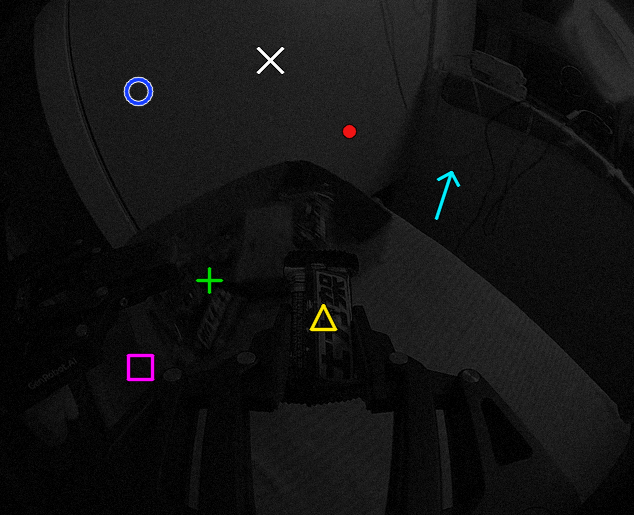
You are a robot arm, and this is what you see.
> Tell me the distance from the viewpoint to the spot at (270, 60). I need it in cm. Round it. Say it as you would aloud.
twenty-three centimetres
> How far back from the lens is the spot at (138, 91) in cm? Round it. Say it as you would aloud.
sixteen centimetres
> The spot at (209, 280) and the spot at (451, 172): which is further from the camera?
the spot at (451, 172)
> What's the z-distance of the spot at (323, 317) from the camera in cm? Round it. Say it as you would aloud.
eleven centimetres
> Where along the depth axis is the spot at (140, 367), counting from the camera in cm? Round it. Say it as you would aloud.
eighteen centimetres
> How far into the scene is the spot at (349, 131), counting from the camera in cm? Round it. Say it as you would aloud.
forty centimetres
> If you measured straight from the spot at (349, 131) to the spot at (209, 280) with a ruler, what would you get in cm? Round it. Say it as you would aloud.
thirty-four centimetres
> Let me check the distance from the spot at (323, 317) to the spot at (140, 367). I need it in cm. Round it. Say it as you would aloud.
twenty-two centimetres
